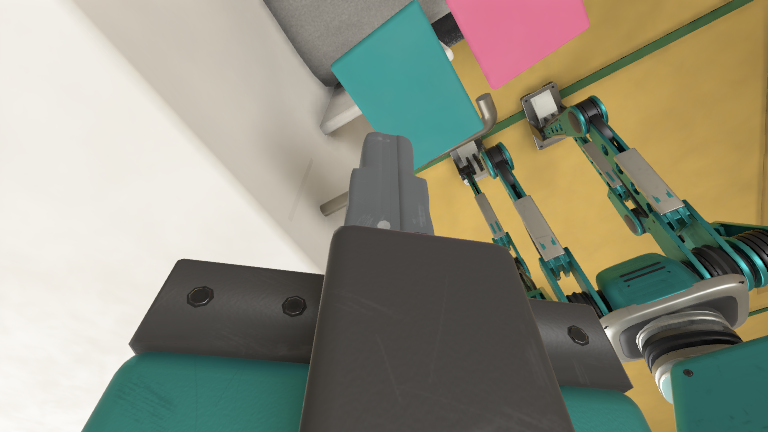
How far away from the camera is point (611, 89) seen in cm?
113.2

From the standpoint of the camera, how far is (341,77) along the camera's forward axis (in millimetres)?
235

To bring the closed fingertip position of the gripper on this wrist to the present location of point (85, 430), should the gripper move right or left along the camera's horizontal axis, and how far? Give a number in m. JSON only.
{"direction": "left", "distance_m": 0.042}

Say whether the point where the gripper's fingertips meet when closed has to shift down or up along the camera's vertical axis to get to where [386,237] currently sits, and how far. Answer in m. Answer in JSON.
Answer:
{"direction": "down", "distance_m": 0.029}

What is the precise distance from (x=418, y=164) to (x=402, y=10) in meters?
0.106

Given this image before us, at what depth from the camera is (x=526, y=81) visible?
1112mm

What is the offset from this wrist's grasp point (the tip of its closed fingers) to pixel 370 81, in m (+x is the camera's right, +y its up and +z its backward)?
(-0.009, 0.068, -0.081)

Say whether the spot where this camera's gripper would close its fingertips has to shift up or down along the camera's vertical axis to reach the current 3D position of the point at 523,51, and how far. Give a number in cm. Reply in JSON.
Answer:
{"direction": "up", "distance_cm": 8.4}

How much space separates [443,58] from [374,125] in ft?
0.214

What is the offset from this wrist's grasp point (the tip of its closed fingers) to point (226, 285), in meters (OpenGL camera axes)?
(-0.031, -0.039, 0.088)

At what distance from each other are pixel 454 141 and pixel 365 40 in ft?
0.314

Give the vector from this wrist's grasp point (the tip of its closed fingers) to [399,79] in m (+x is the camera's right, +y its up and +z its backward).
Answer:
(0.011, 0.069, -0.080)

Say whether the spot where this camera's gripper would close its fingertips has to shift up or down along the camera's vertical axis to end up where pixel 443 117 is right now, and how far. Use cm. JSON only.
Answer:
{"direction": "up", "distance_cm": 4.7}

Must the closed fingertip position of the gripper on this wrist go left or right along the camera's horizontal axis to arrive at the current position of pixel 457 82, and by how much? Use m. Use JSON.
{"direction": "right", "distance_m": 0.051}

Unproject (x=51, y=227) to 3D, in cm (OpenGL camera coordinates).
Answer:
(-29.9, -1.0, -30.8)

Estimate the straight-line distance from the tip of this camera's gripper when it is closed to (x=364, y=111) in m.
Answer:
0.106

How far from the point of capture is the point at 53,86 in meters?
0.243

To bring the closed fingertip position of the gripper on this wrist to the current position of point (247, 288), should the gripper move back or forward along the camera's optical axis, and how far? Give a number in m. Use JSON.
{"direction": "back", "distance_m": 0.087}

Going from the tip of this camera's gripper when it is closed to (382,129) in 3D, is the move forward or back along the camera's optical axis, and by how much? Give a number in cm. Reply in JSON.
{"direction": "forward", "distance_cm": 10.0}

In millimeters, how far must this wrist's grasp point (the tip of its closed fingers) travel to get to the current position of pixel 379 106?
105
